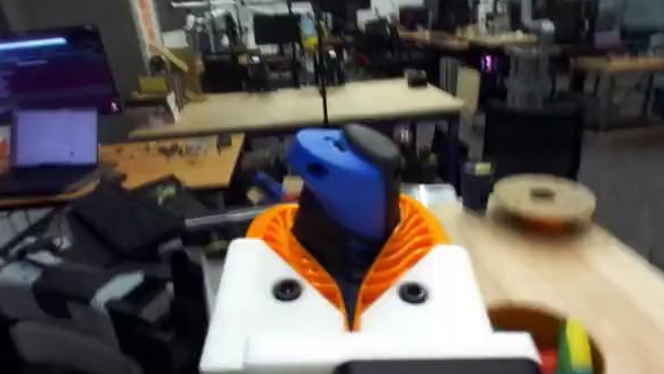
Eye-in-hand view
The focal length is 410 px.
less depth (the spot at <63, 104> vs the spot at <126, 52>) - The spot at <63, 104>.
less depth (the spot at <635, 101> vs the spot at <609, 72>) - The spot at <609, 72>.
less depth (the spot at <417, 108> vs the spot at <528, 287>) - The spot at <528, 287>.
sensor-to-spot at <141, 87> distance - 2.9 m.
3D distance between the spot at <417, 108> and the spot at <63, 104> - 1.8 m.
